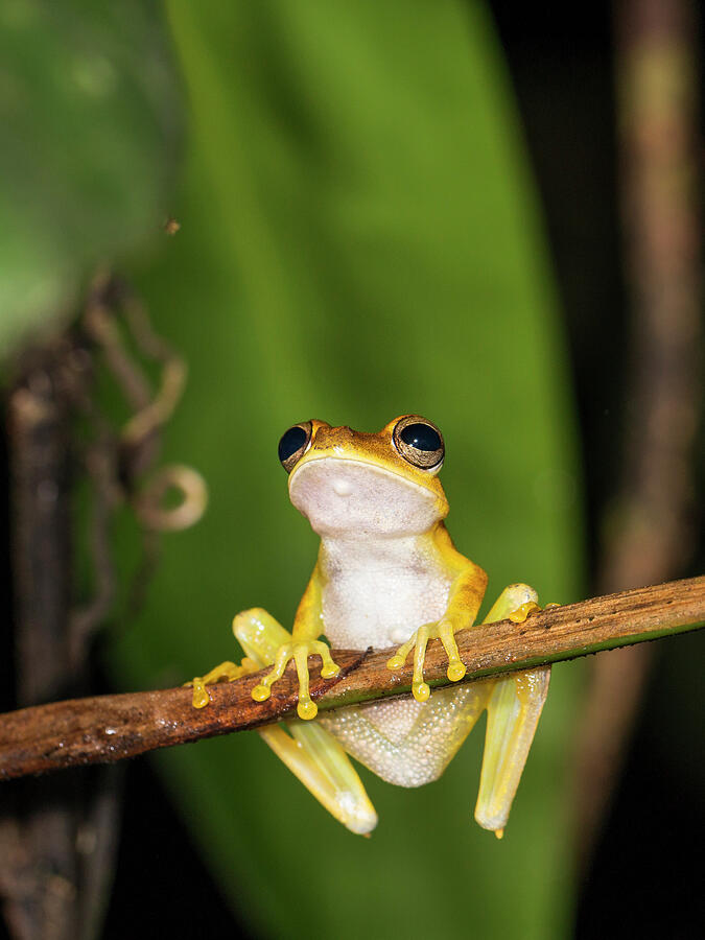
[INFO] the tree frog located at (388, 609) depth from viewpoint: 13.9 cm
